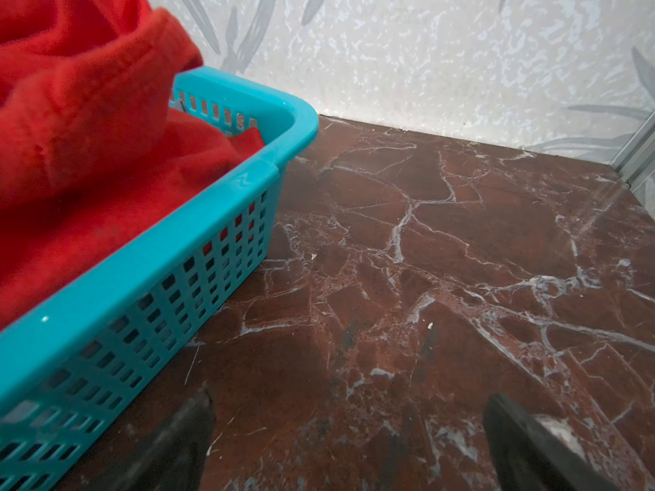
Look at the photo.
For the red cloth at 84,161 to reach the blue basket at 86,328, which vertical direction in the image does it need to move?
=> down
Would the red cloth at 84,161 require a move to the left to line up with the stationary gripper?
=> No.
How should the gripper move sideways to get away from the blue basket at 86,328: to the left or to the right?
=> right
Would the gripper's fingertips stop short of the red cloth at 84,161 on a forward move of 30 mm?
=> No.
